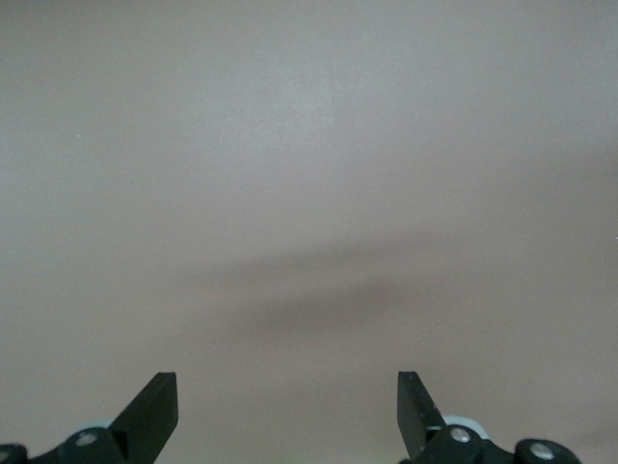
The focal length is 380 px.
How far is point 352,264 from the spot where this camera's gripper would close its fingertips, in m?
0.434

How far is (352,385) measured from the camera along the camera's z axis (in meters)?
0.631

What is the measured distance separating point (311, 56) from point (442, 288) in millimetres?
406

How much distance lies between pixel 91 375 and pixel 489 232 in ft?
2.271

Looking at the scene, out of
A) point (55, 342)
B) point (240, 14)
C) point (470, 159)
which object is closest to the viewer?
point (240, 14)

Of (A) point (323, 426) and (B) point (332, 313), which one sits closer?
(B) point (332, 313)

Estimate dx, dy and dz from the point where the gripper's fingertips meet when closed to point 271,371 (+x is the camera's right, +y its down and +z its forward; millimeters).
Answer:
(-57, 164, 461)

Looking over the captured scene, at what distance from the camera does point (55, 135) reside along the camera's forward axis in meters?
0.549

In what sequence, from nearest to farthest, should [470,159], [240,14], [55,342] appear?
[240,14] → [470,159] → [55,342]

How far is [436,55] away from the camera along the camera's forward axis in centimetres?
53.2

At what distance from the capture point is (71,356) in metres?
0.616

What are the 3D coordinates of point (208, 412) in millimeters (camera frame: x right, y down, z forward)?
(-178, 302, 638)

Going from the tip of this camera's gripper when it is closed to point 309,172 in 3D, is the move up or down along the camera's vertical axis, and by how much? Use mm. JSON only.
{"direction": "up", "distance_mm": 158}

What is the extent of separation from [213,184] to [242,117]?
10.8cm

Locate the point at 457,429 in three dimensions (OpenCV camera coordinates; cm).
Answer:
(4.0, 5.4, 10.3)

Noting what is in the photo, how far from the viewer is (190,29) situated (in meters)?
0.523

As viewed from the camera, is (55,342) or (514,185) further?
(55,342)

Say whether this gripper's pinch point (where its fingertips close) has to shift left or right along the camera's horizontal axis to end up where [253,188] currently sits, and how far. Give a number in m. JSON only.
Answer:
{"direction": "left", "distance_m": 0.078}

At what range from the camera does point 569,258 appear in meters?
0.592

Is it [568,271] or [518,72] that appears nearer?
[518,72]

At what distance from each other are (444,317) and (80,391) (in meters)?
0.623

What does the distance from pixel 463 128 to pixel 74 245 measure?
622 mm

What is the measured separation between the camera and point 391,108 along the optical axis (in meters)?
0.546

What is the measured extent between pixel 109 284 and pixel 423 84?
571mm

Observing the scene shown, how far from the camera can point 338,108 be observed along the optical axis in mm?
546

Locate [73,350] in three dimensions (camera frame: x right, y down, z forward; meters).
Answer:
(-0.395, 0.189, 0.614)

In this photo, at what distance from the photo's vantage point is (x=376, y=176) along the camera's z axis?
565 millimetres
